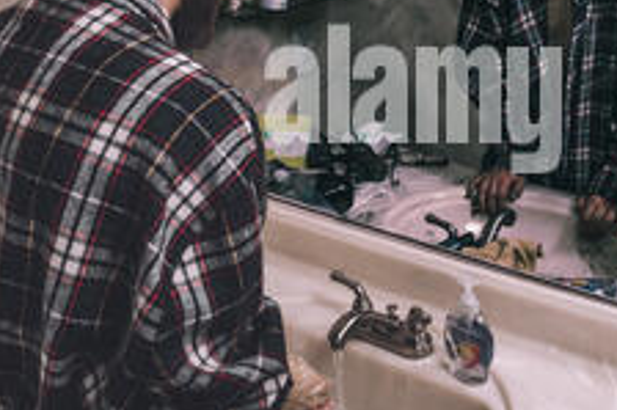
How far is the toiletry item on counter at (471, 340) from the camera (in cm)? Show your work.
Endpoints: (465, 283), (479, 384)
True span ≈ 14.5 cm
Span in pixels = √((479 − 465)² + (384 − 283)²) = 102 px
Focal length ≈ 810 px
Distance from the camera = focal length × true span ÷ span in pixels = 810 × 14.5 ÷ 102 = 115.1 cm
